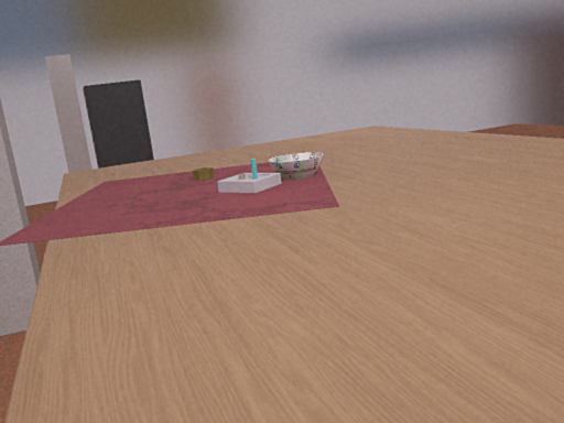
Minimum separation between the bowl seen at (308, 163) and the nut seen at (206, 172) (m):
0.133 m
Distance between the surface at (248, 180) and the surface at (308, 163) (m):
0.100 m
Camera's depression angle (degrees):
13°
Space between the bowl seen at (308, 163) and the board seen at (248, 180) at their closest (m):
0.011 m
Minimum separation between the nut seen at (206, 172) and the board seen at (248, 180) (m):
0.109 m
